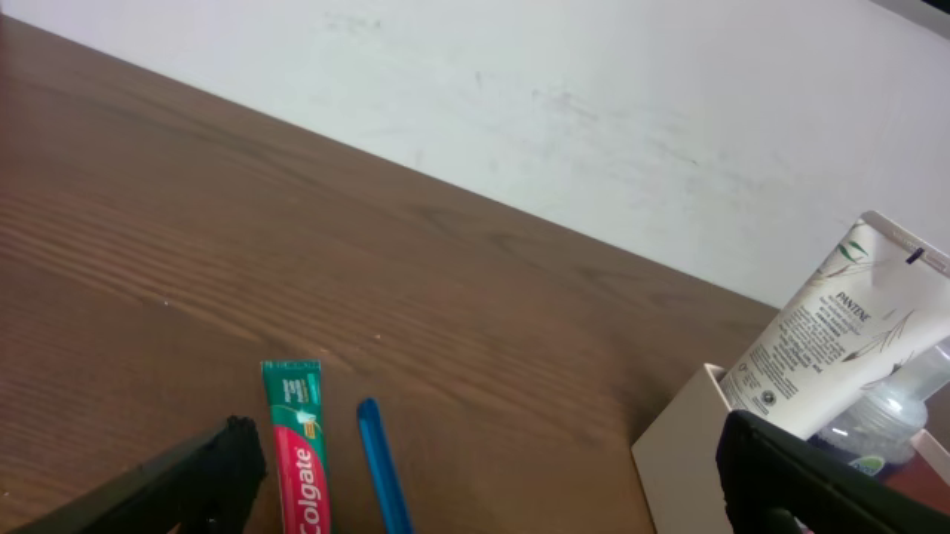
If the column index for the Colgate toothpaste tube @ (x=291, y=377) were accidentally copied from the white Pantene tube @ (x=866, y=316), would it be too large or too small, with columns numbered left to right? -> too large
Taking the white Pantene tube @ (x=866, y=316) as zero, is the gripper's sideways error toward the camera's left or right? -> left
